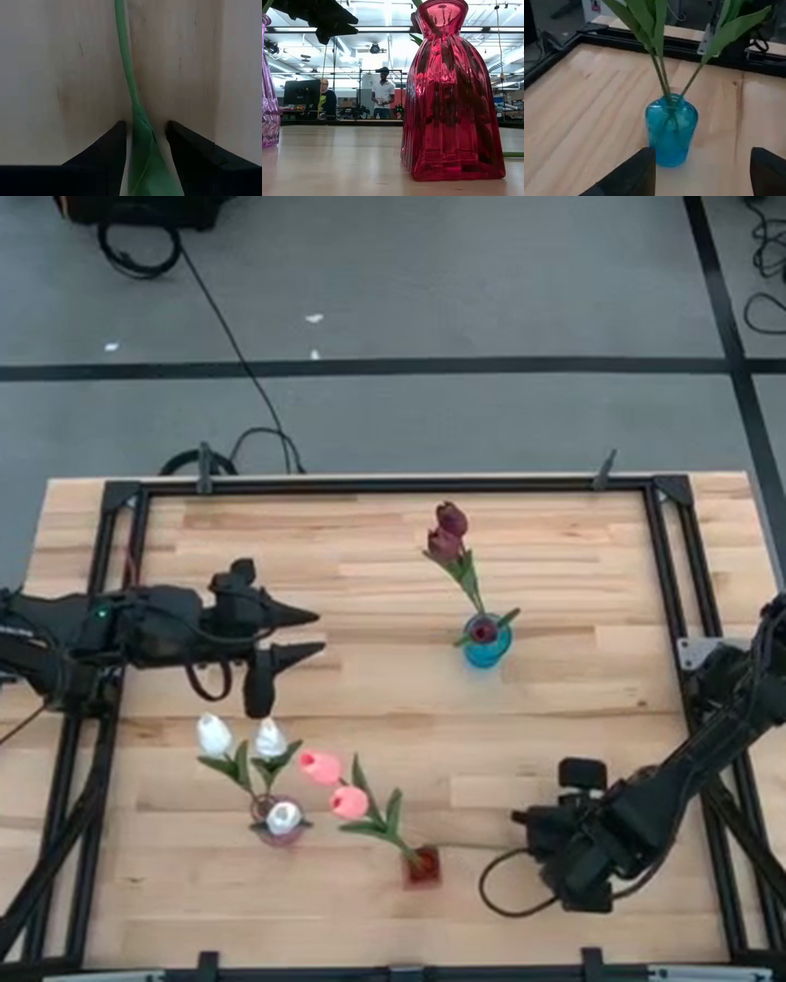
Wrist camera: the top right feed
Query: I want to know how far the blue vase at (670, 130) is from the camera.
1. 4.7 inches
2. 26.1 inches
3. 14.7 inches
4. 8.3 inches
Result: 3
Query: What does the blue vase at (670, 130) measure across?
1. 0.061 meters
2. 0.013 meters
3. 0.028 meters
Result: 1
